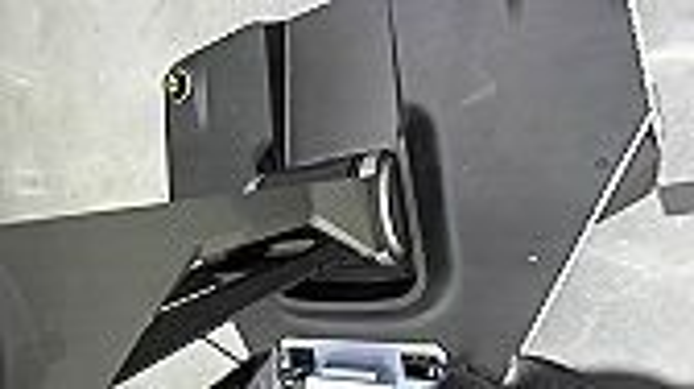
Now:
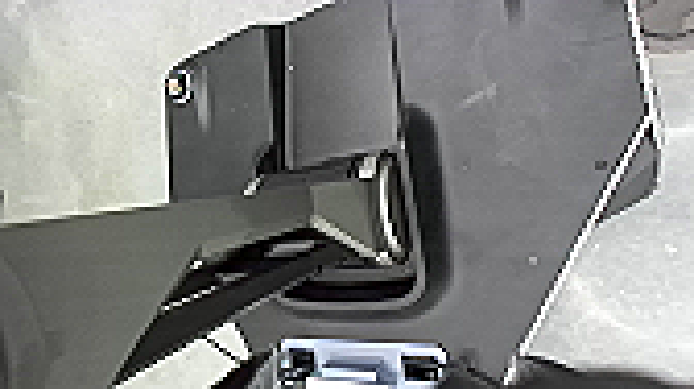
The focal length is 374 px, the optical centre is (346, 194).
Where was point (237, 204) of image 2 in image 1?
[236, 204]
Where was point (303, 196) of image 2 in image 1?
[303, 196]
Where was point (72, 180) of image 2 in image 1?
[70, 179]
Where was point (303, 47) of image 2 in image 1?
[303, 46]
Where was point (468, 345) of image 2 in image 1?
[468, 345]
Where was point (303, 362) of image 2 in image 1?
[303, 362]
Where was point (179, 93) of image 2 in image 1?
[178, 91]
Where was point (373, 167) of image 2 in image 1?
[373, 167]
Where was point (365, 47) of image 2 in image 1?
[365, 46]
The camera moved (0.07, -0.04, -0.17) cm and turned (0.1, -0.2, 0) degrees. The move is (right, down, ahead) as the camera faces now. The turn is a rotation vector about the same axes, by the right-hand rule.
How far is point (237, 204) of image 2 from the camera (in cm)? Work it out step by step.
Same point in image 1: (236, 204)
Lens distortion: small
Without the rotation = (236, 204) rotated by (-0.1, 0.2, 0) degrees = (237, 205)
Shift in y = 205 - 204 = 1 px, too small to triangulate
Depth by eye ~ 22.7 cm
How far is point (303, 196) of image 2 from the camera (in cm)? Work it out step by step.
Same point in image 1: (303, 196)
Lens distortion: small
Without the rotation = (303, 196) rotated by (-0.1, 0.2, 0) degrees = (304, 197)
Shift in x = 304 - 303 = 1 px, too small to triangulate
Depth by eye ~ 30.6 cm
